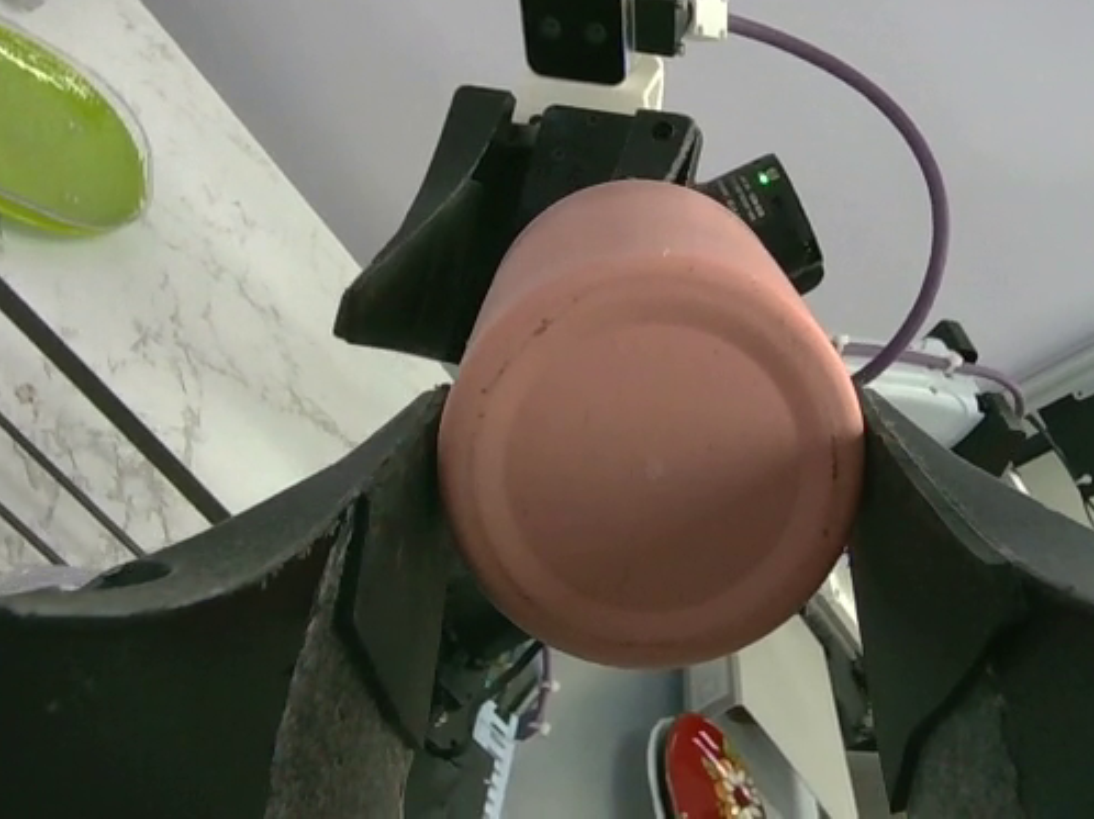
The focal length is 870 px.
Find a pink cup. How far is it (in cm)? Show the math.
Pixel: (649, 440)
Opposite edges: (462, 551), (811, 318)
Size in pixels = sqrt((811 - 462)^2 + (551 - 318)^2) = 420 px
Actual size ≈ 6.0 cm
Depth = focal length * actual size / size in pixels = 870 * 6.0 / 420 = 12.4 cm
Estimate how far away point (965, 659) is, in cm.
8.3
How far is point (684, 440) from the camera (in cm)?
12.3
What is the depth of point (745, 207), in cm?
36.7
